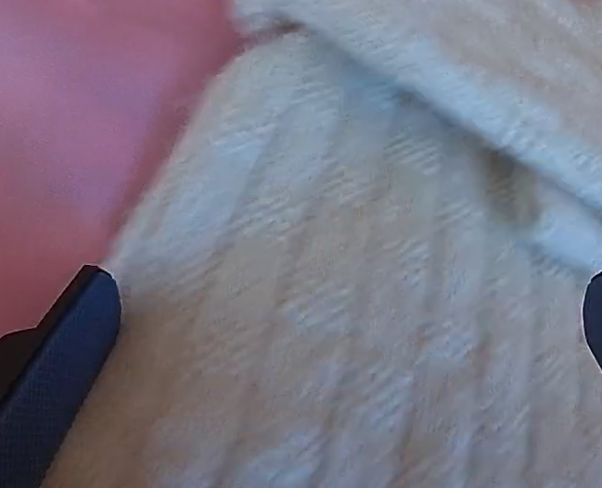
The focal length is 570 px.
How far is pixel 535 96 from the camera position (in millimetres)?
142

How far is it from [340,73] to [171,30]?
47 millimetres

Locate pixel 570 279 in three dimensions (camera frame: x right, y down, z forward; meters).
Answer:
(0.077, 0.013, 0.156)

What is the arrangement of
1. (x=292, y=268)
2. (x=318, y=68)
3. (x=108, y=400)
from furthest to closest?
(x=318, y=68) → (x=292, y=268) → (x=108, y=400)

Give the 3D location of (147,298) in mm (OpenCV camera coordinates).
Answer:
(-29, 11, 107)

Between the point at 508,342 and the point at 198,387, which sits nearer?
the point at 198,387

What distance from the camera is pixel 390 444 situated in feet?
0.361

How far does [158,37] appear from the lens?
0.445 ft

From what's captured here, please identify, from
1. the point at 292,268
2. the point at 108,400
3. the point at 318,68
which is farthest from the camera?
the point at 318,68

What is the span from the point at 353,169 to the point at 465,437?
69 millimetres

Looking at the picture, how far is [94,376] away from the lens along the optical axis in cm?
9.7

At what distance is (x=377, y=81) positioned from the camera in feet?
0.515

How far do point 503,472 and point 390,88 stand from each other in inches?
4.20

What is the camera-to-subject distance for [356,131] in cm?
14.6

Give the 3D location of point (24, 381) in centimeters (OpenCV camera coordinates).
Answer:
(-4.0, 2.2, 7.7)

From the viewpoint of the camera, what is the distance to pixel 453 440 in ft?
0.379

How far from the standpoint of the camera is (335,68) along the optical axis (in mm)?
151

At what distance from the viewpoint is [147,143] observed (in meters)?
0.124

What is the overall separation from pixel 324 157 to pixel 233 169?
2.4cm

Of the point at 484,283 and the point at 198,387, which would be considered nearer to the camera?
the point at 198,387

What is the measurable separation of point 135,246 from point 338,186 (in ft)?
0.164

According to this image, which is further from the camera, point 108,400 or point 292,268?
point 292,268
